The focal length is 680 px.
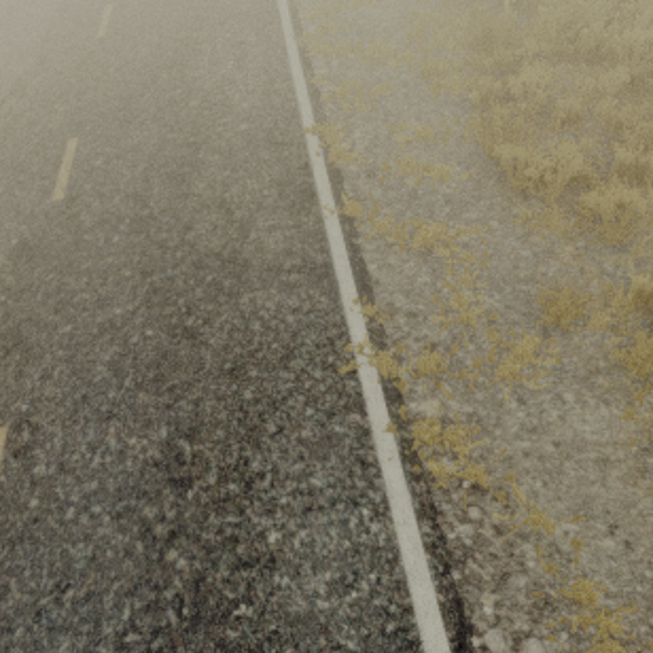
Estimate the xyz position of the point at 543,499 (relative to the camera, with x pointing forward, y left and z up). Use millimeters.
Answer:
(5573, -1603, -1345)

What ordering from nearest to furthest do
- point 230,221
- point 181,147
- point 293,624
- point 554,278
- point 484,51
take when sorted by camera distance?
point 293,624
point 554,278
point 230,221
point 181,147
point 484,51

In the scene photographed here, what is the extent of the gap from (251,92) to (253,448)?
6.78 metres

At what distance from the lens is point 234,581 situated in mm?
4997

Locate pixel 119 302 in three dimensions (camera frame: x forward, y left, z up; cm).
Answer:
(742, 237, 27)

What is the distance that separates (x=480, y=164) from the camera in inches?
349

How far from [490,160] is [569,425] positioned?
4.01 meters

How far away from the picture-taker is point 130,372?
662 cm

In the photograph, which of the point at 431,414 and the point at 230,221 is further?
the point at 230,221

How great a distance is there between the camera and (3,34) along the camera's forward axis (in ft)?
48.3

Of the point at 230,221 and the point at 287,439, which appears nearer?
the point at 287,439

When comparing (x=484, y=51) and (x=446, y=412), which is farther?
(x=484, y=51)

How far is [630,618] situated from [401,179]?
558 centimetres

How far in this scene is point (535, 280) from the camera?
730cm

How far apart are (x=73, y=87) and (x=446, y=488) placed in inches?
393

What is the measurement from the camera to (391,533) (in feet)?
17.3

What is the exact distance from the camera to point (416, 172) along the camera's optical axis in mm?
8914

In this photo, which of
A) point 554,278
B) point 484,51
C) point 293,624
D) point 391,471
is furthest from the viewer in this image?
point 484,51

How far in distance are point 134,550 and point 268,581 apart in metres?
1.12

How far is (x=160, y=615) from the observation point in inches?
189

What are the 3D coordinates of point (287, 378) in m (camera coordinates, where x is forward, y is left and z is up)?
(6.44, 0.41, -0.50)

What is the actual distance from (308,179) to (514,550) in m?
5.26

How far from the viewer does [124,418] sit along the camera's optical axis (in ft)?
20.3
